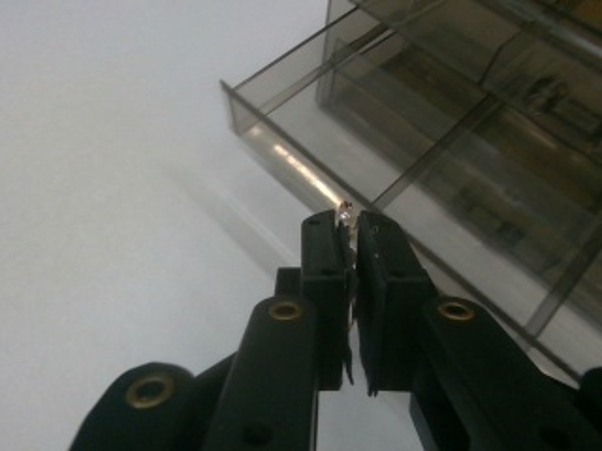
Operator: Need depth of the point at (237,162) from the camera. (in metres)
Robot: Approximately 0.225 meters.
Operator: In terms of distance to the camera, which is greater: the box at (565,85) or the open drawer at (397,160)?
Robot: The open drawer.
Operator: camera to the point at (104,354) distance pls
(in metres)
Robot: Approximately 0.172 meters.
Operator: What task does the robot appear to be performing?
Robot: The robot appears to be manipulating something at the front edge of a transparent plastic drawer.
Operator: Depth to the point at (42,170), please. (in metres)
Robot: Approximately 0.214 meters.
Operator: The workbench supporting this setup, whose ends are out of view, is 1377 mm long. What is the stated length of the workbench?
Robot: The workbench is stated to be 1377 mm long.
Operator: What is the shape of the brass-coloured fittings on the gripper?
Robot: Round and ring-like
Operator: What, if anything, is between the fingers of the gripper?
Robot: A small, shiny object that cannot be clearly identified is between the fingers.
